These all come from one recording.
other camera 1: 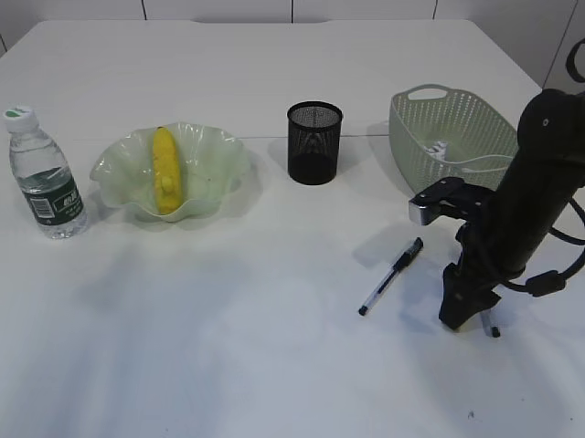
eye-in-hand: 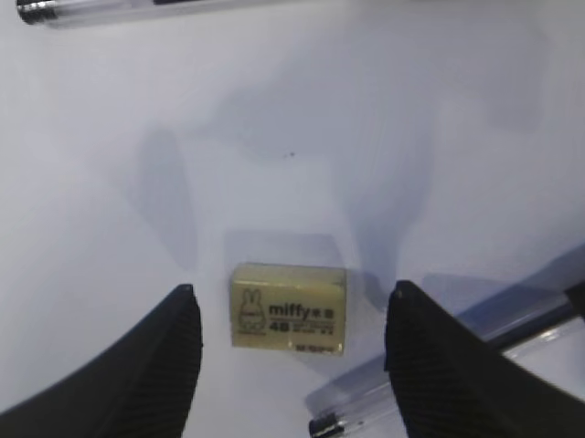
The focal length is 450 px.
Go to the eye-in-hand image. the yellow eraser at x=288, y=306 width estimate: 3 cm
